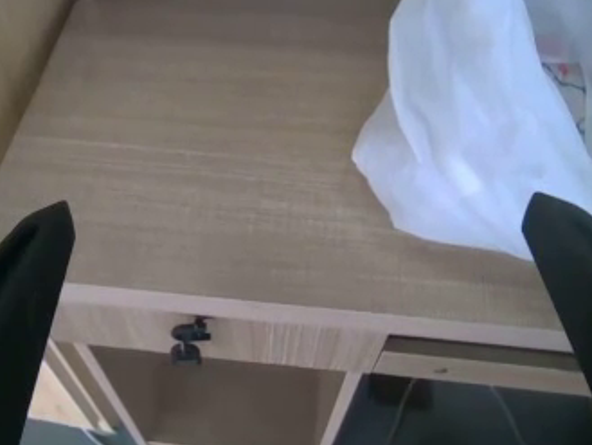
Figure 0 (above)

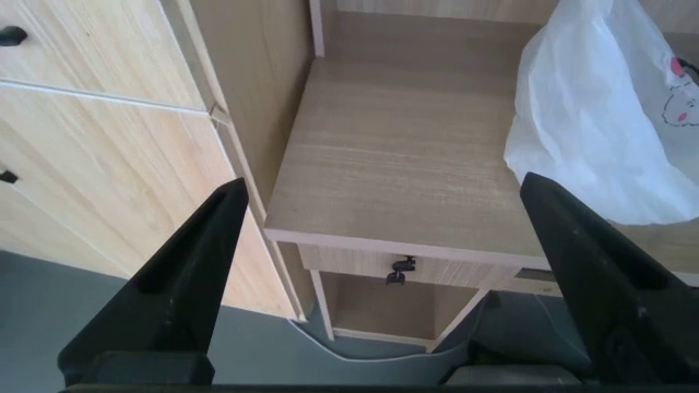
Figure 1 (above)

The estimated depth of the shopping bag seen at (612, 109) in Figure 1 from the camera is 35.7 centimeters.
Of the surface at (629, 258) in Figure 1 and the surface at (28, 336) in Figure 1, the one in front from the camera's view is the surface at (629, 258) in Figure 1.
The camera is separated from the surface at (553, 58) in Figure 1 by 41.7 centimeters.
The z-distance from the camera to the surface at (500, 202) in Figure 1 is 42.5 centimeters.
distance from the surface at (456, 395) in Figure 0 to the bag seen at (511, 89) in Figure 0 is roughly 83.5 centimeters
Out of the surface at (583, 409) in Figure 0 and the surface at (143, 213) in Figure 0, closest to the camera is the surface at (143, 213) in Figure 0.
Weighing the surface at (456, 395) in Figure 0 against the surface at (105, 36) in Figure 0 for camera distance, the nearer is the surface at (105, 36) in Figure 0.
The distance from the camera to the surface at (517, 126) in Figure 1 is 45.5 centimeters.
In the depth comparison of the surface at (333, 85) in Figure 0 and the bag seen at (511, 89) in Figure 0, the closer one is the bag seen at (511, 89) in Figure 0.
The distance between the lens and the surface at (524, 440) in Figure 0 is 105.3 centimeters.
